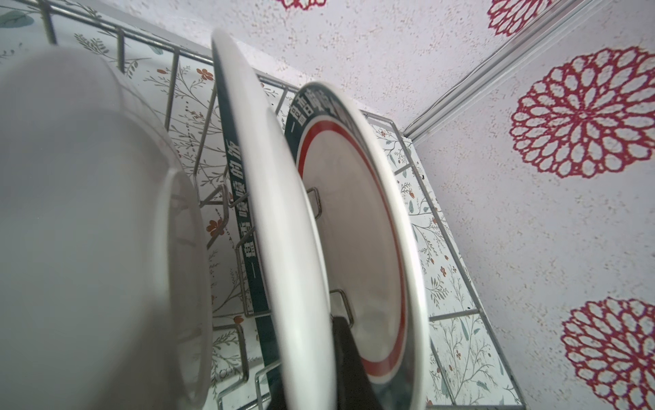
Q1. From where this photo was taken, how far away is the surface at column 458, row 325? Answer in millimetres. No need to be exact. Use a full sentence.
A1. Looking through the camera, the surface at column 458, row 325 is about 385 mm away.

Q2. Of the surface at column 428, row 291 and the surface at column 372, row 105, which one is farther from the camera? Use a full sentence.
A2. Comparing the surface at column 428, row 291 and the surface at column 372, row 105, the more distant object is the surface at column 372, row 105.

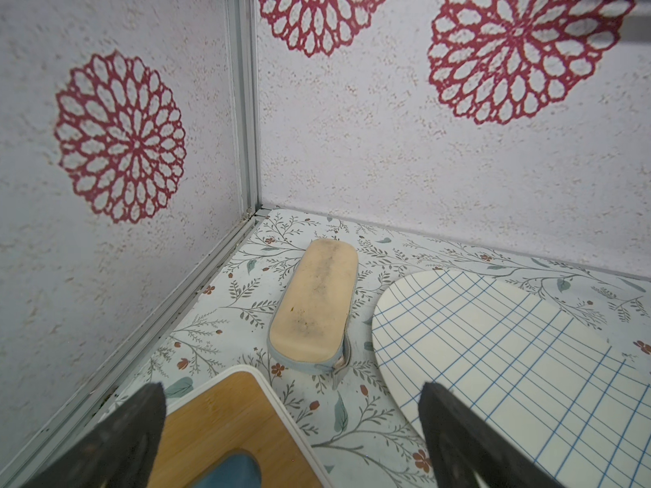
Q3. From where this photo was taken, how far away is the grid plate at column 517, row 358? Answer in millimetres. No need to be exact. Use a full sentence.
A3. Looking through the camera, the grid plate at column 517, row 358 is about 311 mm away.

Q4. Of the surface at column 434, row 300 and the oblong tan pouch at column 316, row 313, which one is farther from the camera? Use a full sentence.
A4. Comparing the surface at column 434, row 300 and the oblong tan pouch at column 316, row 313, the more distant object is the surface at column 434, row 300.

